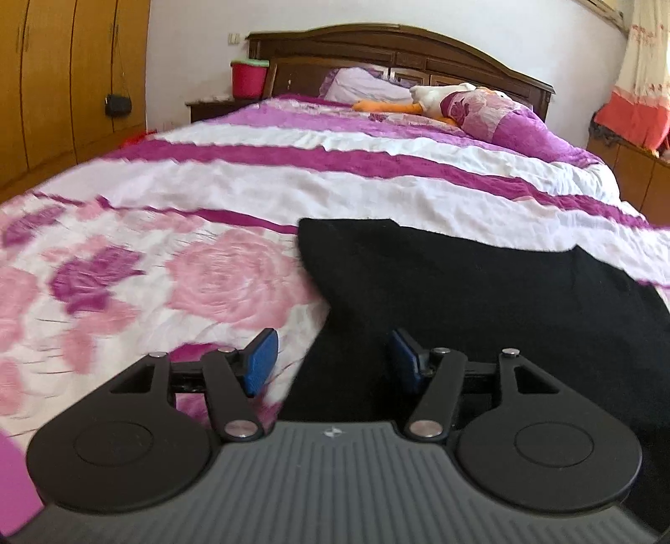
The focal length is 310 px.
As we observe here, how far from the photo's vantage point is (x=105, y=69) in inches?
54.34

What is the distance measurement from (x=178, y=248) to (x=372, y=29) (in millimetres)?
2016

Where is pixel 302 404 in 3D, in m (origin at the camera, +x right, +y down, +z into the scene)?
(-0.014, 0.064, 0.131)

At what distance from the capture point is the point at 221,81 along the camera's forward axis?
1879 millimetres

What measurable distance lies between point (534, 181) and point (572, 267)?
40.5cm

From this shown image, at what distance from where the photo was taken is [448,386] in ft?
0.253

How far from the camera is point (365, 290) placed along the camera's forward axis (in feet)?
0.668

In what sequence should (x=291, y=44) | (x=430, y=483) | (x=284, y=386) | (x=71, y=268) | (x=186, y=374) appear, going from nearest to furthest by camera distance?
(x=430, y=483), (x=186, y=374), (x=284, y=386), (x=71, y=268), (x=291, y=44)

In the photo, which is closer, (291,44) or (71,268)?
(71,268)

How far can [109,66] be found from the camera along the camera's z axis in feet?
4.613

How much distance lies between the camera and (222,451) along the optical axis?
0.051 meters

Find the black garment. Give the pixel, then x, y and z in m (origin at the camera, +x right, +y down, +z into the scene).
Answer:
[482,293], at (0.113, 0.024, 0.221)

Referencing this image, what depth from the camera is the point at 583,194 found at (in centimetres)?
62.7

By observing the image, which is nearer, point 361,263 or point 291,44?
point 361,263

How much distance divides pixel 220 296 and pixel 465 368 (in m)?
0.161

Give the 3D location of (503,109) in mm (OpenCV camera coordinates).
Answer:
(608, -550, 906)

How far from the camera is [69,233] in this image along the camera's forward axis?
0.245 metres

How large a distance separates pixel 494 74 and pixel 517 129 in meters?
1.168
